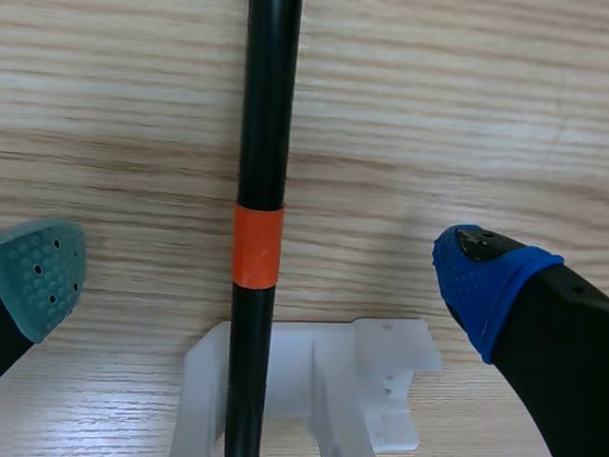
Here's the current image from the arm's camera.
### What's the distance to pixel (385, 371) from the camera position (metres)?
Around 0.139 metres.

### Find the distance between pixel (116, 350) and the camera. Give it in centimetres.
About 15.3 centimetres from the camera.

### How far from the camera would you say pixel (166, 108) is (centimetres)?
Roughly 11.7 centimetres.

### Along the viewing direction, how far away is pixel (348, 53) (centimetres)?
Somewhere near 11.6 centimetres.

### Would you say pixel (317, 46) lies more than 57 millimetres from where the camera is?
Yes

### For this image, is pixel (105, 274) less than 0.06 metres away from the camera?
No

